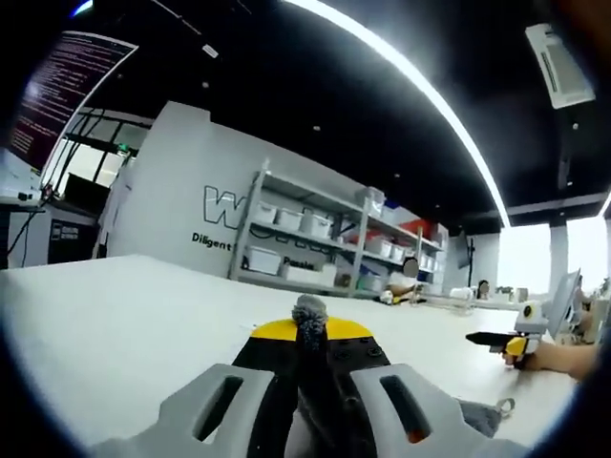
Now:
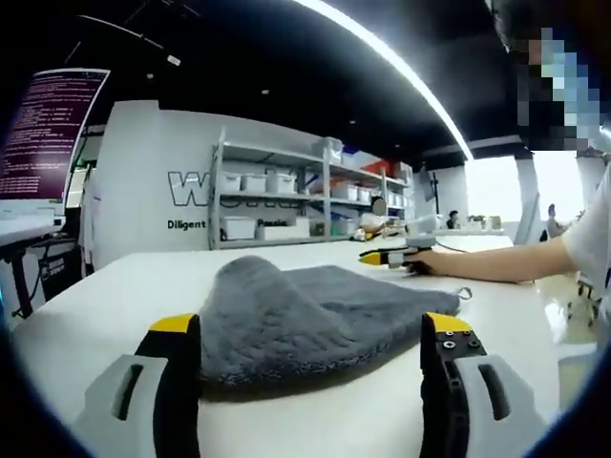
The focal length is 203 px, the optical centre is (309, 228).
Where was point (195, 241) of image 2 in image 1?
[215, 262]
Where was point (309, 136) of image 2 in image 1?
[353, 183]
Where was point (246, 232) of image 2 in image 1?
[270, 266]
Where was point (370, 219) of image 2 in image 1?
[400, 280]
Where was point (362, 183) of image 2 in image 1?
[397, 240]
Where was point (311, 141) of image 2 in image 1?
[354, 189]
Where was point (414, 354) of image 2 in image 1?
out of view
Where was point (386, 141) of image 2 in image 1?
[427, 200]
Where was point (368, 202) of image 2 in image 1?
[399, 261]
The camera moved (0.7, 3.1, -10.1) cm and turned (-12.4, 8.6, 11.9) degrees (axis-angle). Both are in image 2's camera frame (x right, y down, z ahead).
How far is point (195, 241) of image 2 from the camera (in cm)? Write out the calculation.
Same point in image 1: (215, 262)
Lens distortion: too large to triangulate
Depth by eye ≈ 235.0 cm
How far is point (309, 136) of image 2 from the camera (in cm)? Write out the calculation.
Same point in image 1: (353, 183)
Lens distortion: too large to triangulate
Depth by eye ≈ 354.3 cm
